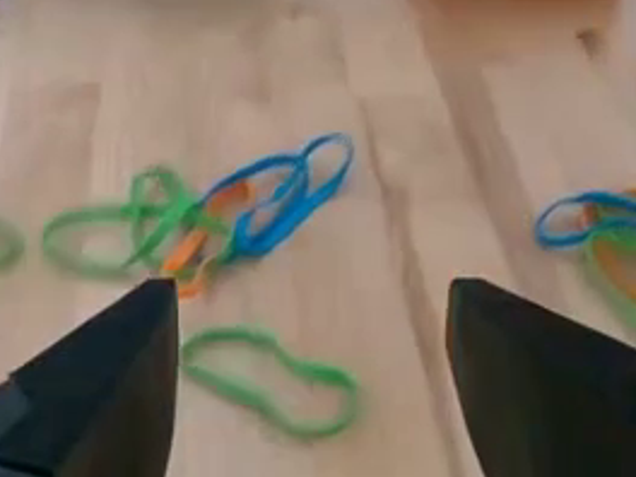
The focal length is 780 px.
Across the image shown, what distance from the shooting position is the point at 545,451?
3.30 inches

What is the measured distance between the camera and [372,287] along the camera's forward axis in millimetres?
342

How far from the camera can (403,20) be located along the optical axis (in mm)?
474

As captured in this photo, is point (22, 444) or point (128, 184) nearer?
point (22, 444)

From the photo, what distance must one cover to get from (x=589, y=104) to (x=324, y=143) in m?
0.149

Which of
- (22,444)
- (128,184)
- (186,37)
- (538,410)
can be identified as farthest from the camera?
(186,37)

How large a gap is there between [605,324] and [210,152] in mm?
196

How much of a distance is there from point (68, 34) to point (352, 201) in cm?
20.6

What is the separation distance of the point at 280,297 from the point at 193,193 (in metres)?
0.071

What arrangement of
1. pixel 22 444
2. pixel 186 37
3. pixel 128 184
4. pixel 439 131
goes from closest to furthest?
1. pixel 22 444
2. pixel 128 184
3. pixel 439 131
4. pixel 186 37

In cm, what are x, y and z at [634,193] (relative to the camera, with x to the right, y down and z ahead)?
(14.9, -2.2, 38.5)

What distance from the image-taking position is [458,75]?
0.443 meters

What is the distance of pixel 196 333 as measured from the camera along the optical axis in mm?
319

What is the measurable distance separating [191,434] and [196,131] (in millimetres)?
168

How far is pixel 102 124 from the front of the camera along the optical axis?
0.397 m

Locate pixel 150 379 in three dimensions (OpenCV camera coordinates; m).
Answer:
(-0.019, 0.016, 0.087)

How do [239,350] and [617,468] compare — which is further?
[239,350]

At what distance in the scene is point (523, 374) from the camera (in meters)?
0.087

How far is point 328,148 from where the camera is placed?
1.302ft

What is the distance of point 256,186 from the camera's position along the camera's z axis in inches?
14.71

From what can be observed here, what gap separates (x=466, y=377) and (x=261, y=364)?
0.707 feet

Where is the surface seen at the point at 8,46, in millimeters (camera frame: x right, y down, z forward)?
(-181, -112, 434)

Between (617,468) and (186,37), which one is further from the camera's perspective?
(186,37)
